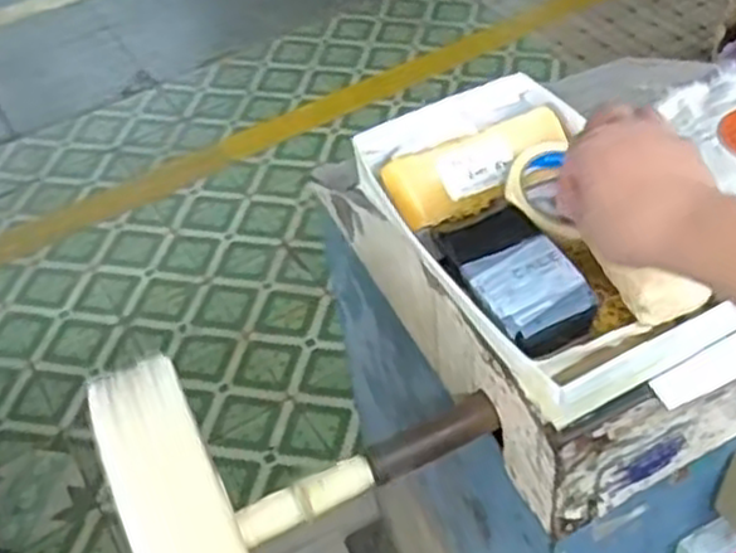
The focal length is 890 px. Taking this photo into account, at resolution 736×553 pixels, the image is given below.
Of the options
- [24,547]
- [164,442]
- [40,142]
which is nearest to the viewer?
[164,442]

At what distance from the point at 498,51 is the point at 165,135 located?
1026 mm

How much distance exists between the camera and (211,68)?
9.230ft

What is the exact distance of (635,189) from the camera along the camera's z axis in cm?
53.2

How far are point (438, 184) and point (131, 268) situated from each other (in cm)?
160.8

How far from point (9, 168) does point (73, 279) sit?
1.831 feet

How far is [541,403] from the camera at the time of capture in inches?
24.65

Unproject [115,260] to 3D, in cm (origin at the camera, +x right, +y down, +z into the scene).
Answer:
(-61.1, -4.2, 225.3)

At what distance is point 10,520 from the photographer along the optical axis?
1.860 metres

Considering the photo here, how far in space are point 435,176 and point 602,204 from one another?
8.12 inches

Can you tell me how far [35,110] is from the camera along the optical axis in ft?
9.118

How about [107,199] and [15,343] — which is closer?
[15,343]

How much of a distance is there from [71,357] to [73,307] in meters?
0.155

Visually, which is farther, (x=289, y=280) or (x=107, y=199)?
(x=107, y=199)

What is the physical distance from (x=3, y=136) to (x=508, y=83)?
219.3cm

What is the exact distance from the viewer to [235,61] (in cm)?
282.8

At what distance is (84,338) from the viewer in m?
2.087

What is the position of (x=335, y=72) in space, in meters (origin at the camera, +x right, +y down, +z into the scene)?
(-0.098, -0.619, 2.714)

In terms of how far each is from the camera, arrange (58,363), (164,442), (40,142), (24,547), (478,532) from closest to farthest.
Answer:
(164,442), (478,532), (24,547), (58,363), (40,142)

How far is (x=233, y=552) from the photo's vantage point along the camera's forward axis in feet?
1.861

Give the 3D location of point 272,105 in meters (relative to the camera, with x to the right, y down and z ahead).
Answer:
(-0.275, -0.497, 2.617)

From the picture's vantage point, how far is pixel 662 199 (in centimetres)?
51.6

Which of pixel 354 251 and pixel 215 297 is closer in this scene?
pixel 354 251
